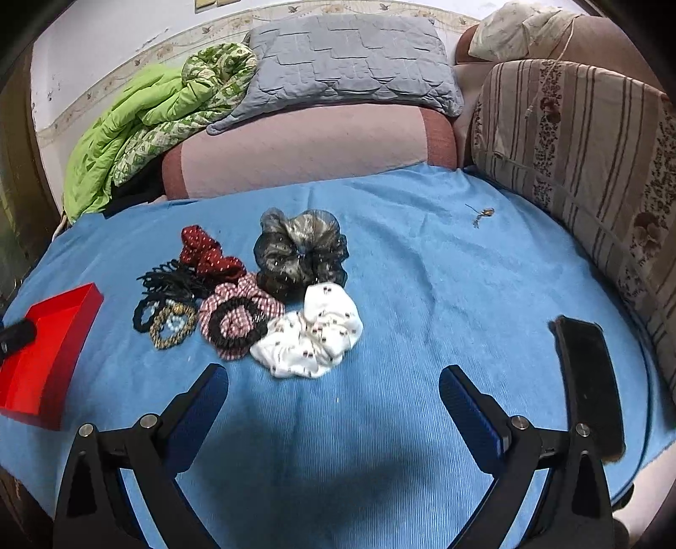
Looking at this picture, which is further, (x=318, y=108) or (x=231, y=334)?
(x=318, y=108)

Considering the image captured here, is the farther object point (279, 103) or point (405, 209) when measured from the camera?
point (279, 103)

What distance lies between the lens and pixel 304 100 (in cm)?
49.3

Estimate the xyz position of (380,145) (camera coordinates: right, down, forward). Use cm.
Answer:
(11.0, -34.6, 53.8)

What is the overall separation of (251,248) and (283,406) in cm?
23.8

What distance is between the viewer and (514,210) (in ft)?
1.248

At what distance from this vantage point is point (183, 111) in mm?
460

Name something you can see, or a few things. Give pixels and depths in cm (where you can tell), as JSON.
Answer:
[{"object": "dark sheer scrunchie", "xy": [300, 249], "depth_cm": 23.2}, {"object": "small trinket", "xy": [479, 215], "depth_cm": 37.6}, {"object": "blue sheet", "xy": [422, 295], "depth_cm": 25.8}, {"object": "white dotted scrunchie", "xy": [312, 333], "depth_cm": 19.0}, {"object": "striped cushion", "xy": [582, 160]}, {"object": "gold beaded bracelet", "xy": [170, 325]}]

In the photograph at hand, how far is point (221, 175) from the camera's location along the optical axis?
21.71 inches

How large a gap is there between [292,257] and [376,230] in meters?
0.172

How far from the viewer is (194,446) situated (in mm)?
72

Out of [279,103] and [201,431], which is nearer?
[201,431]

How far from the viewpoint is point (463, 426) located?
0.082 m

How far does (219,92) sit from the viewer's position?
448 mm

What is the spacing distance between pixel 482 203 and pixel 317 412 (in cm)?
45.0

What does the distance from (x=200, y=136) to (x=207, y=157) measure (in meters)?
0.073

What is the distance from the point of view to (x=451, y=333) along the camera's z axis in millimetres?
220

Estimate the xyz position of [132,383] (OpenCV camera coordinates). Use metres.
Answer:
(-0.204, 0.092, 0.196)
